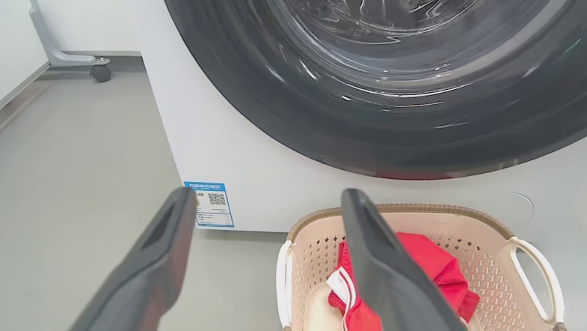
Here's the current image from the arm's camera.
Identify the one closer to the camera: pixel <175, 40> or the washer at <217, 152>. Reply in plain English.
Looking at pixel <175, 40> and the washer at <217, 152>, the camera sits closer to pixel <175, 40>.
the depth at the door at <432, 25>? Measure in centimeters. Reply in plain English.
The range from the camera to the door at <432, 25> is 40.2 cm.
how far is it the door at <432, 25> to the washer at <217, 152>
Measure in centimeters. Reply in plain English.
The Euclidean distance from the door at <432, 25> to the washer at <217, 152> measures 31.5 cm.
